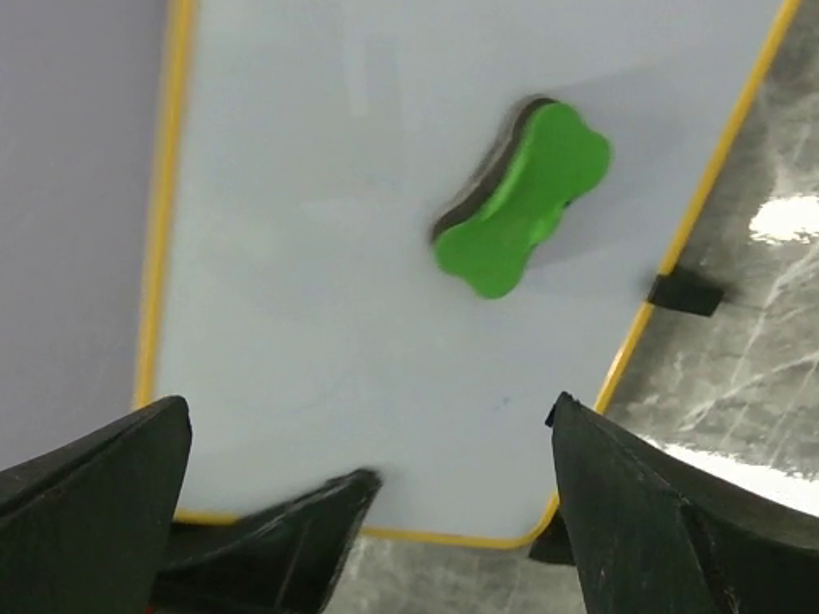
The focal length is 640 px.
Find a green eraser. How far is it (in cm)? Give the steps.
Location: (523, 200)
Opposite edges: (464, 279), (578, 115)
Size in pixels = sqrt((578 - 464)^2 + (279 - 115)^2) = 200 px
Physical size ≈ 7.1 cm
Depth = focal length * physical size / size in pixels = 640 * 7.1 / 200 = 22.7 cm
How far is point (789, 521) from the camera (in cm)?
7.8
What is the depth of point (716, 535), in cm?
7.3
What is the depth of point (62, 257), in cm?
65.7
